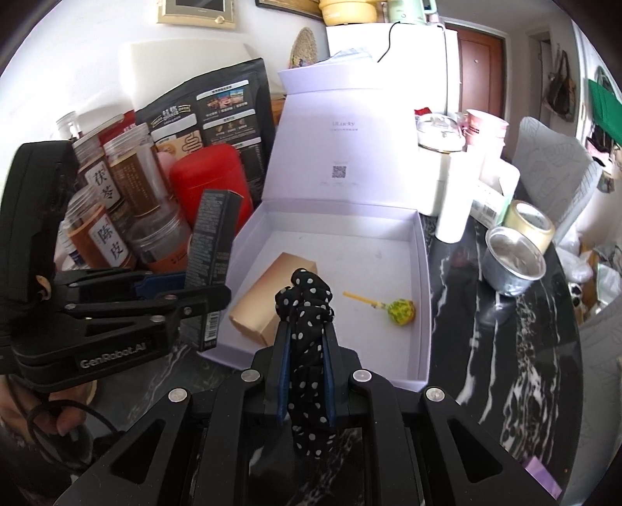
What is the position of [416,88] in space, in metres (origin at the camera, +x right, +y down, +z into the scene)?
(0.410, -0.654, 0.632)

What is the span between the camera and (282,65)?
0.578 m

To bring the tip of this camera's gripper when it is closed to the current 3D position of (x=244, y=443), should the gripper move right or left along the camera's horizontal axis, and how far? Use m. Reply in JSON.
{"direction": "left", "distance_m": 0.018}

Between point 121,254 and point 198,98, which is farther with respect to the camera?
point 198,98

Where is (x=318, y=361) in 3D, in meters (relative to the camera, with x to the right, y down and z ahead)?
(0.006, 0.042, 0.100)

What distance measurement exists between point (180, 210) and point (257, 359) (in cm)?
24.6

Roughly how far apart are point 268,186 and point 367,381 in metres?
0.319

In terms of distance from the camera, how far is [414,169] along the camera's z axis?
28.2cm

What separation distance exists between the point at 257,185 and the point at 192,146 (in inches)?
5.13

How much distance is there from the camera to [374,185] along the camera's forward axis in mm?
296

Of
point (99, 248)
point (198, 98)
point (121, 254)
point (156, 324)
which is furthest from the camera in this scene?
point (198, 98)

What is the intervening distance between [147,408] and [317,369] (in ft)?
0.777

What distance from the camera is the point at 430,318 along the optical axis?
6.89 inches

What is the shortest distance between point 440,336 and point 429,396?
0.622 feet

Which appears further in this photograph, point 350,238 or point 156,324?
point 350,238

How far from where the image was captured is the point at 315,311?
0.113 m

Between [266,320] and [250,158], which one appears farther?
[250,158]

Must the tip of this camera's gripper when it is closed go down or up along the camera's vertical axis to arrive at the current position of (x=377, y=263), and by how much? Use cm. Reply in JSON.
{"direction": "up", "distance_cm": 3.9}

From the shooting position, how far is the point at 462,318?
8.90 inches

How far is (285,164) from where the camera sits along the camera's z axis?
33.6 centimetres

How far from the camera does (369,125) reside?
1.007ft

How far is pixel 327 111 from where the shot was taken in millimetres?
331

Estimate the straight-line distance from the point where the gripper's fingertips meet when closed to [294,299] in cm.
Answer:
2.1

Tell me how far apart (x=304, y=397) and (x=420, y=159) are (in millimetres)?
336

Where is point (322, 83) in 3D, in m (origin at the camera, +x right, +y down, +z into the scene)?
(0.029, -0.313, 0.324)

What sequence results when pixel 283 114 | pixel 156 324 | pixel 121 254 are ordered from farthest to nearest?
pixel 283 114 > pixel 121 254 > pixel 156 324

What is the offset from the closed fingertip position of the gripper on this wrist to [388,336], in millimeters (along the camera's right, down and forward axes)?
(84, 36, 97)
